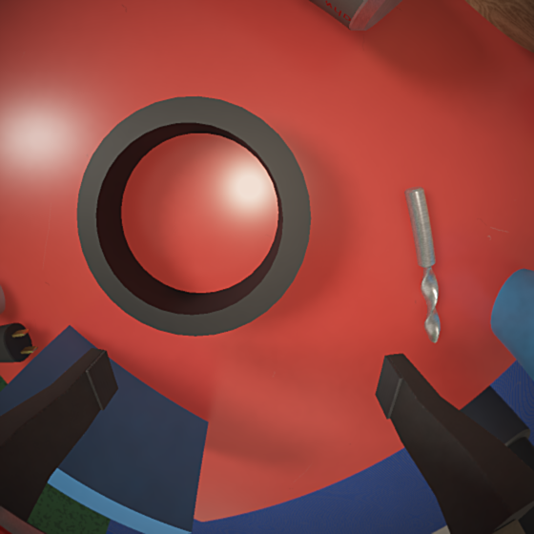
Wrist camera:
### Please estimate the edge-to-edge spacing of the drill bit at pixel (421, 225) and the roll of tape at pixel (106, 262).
0.05 meters

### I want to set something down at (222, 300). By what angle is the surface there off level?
90 deg

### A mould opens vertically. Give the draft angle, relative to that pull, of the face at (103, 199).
0 deg

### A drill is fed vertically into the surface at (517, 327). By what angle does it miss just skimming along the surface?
8 deg

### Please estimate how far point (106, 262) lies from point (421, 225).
0.14 meters

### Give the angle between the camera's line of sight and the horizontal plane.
73 deg

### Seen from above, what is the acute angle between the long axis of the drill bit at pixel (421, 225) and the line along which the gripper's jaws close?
71 deg

